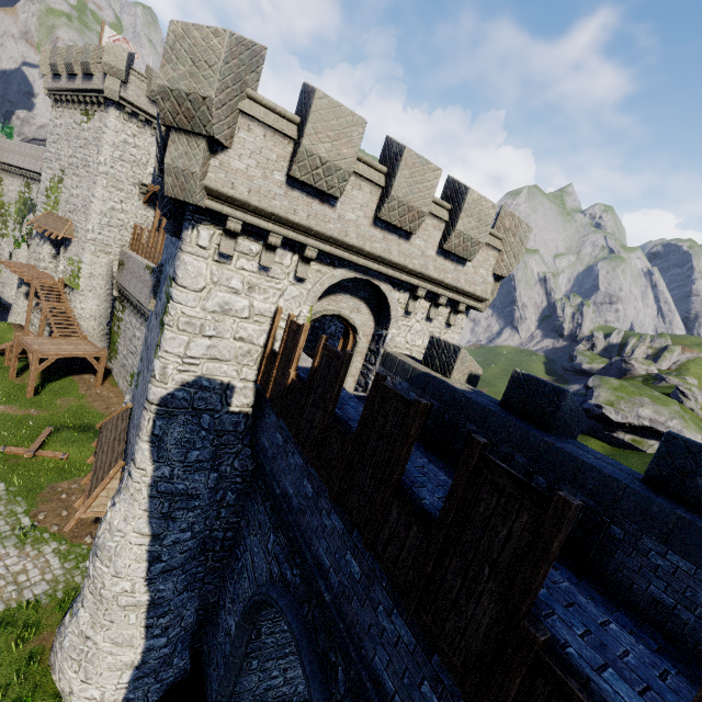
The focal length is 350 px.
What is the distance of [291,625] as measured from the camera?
7.02m

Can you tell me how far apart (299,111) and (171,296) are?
5.31m

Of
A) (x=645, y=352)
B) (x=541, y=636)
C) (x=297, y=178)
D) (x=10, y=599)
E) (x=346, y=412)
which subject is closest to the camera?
(x=541, y=636)

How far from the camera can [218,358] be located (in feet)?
30.3

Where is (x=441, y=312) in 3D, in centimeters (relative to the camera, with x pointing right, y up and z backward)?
(321, 138, -1245)

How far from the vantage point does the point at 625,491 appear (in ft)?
18.6

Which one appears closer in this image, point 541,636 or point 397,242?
point 541,636

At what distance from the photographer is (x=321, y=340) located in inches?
271

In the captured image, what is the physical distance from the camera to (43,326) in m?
26.2

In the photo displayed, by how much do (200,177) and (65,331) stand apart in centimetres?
2799

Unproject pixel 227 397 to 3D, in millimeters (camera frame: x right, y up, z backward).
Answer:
(-3409, -1288, -9695)

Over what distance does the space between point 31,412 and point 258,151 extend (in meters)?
23.6

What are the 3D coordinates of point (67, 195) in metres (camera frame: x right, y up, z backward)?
(-22.61, 12.37, -27.98)

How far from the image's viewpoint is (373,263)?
1012 centimetres

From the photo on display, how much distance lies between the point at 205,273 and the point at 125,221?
2590 centimetres

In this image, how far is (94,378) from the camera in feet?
87.9

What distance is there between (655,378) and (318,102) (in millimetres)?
68418

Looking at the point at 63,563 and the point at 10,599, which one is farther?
the point at 63,563

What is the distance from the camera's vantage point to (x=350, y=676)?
513 centimetres

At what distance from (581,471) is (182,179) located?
9.63 metres

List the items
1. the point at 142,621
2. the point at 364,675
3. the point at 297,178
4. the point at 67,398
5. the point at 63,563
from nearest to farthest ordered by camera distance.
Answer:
the point at 364,675 < the point at 297,178 < the point at 142,621 < the point at 63,563 < the point at 67,398

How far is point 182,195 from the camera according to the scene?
752 cm
